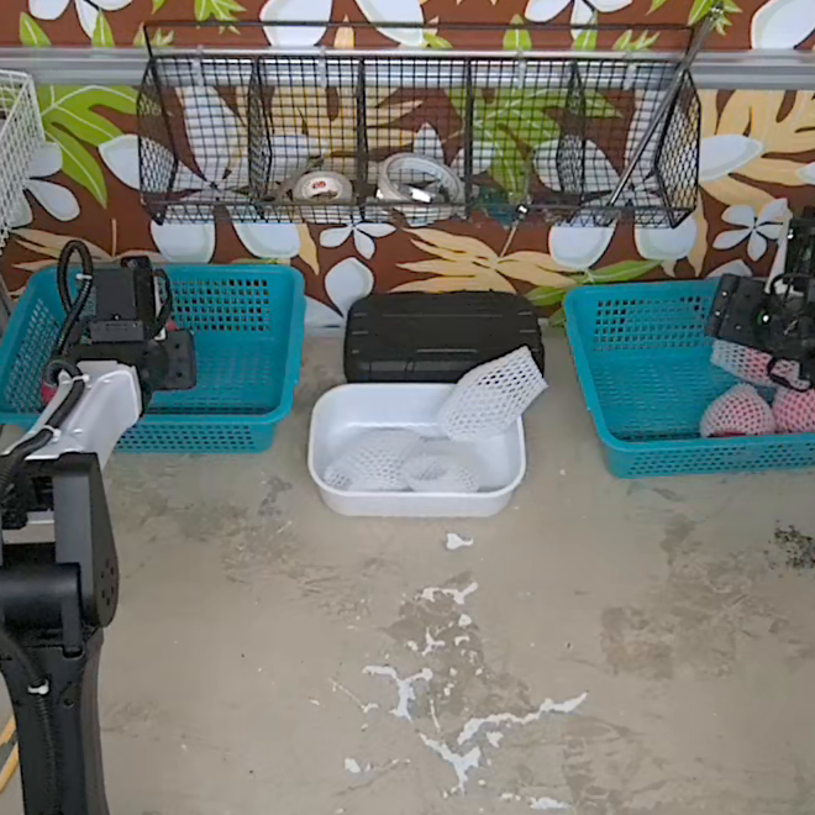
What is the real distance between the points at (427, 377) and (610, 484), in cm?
25.6
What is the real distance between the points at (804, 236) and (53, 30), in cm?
76.5
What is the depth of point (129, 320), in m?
0.867
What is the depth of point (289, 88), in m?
0.952
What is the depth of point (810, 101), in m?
1.000
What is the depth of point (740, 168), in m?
1.069
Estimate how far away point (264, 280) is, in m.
1.171
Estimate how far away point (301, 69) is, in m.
0.936
